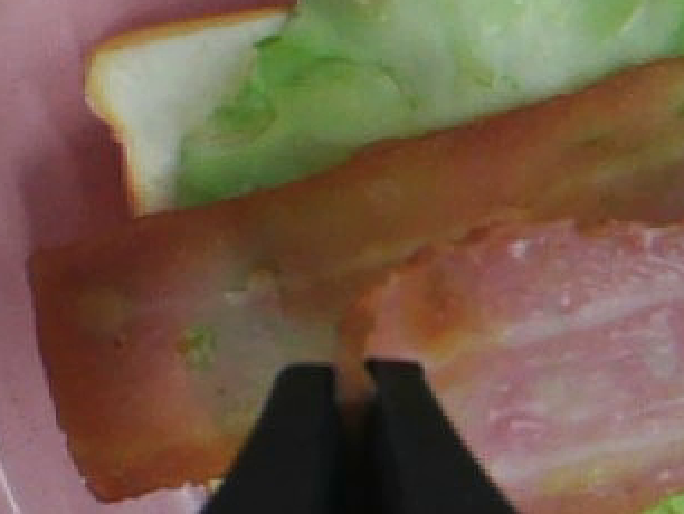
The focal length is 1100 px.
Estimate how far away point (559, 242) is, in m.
0.157
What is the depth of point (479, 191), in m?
0.170
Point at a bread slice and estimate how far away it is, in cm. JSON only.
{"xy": [159, 77], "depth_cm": 16.9}
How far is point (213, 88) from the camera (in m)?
0.169
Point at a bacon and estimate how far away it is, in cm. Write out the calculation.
Position in the image: (618, 367)
Opposite edges: (645, 226), (681, 487)
Size in the image = √((681 - 645)² + (487 - 226)²) = 263 px
Physical size ≈ 3.9 cm
Depth = focal length × physical size / size in the image = 1100 × 3.9 / 263 = 16.3 cm
